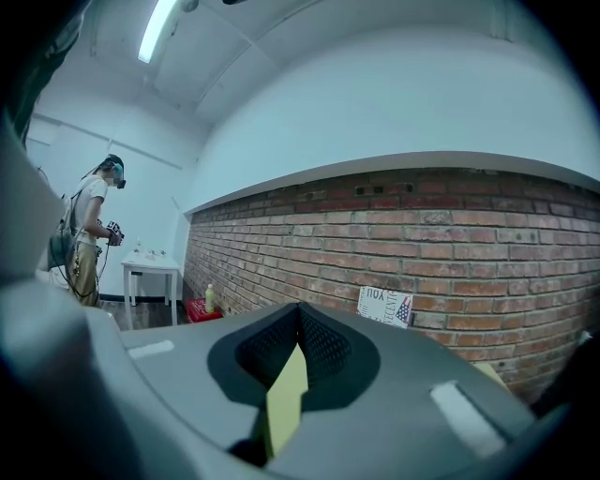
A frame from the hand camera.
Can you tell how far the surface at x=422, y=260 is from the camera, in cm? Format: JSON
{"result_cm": 37.6}

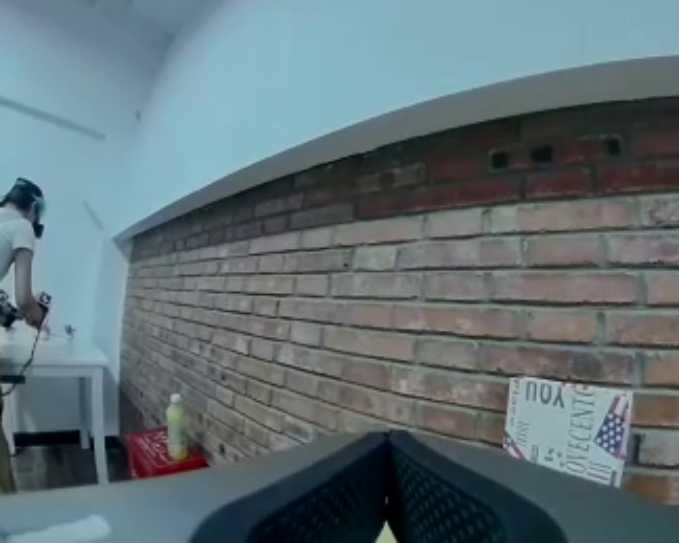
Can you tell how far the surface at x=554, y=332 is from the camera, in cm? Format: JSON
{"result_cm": 39.6}

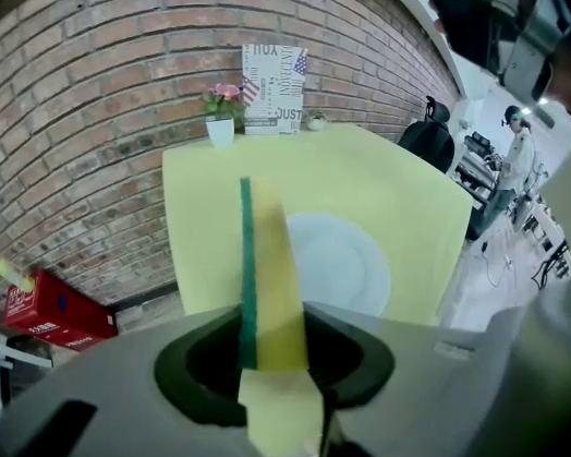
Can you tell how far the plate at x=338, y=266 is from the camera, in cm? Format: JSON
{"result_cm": 17.9}

